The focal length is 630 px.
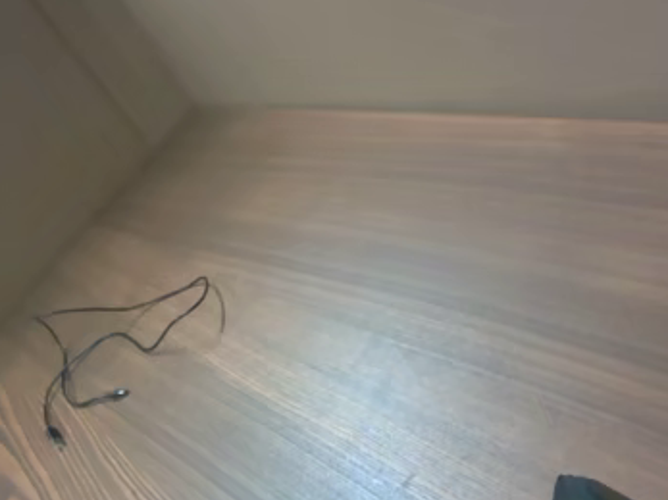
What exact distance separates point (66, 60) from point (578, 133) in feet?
2.400

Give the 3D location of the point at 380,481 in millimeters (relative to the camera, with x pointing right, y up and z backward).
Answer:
(33, -172, -462)

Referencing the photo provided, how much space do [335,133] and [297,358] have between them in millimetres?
342

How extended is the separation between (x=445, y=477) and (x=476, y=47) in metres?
0.417

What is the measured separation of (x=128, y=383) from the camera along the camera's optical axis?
2.199 ft

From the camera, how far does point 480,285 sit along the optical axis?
21.40 inches

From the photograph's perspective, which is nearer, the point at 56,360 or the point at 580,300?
the point at 580,300

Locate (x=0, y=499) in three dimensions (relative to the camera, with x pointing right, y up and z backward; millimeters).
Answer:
(-369, -277, -640)

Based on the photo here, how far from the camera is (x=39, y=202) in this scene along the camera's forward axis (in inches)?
36.70

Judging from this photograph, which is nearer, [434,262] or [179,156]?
[434,262]

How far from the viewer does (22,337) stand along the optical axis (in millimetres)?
852

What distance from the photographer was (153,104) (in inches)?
40.84

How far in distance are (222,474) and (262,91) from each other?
23.28 inches

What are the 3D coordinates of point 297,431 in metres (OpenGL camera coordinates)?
(-0.032, -0.155, -0.525)

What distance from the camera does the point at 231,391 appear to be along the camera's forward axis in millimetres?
592

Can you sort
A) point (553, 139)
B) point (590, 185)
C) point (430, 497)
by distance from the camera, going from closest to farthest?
point (430, 497)
point (590, 185)
point (553, 139)

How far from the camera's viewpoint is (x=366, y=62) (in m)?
0.752

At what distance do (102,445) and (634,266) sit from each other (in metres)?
0.517

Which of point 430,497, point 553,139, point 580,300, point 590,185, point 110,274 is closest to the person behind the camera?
point 430,497

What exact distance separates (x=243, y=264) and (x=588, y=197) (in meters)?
0.362

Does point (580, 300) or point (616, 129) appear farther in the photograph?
point (616, 129)

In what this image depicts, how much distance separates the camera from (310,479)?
1.600 feet

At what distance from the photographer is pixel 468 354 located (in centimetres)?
50.2
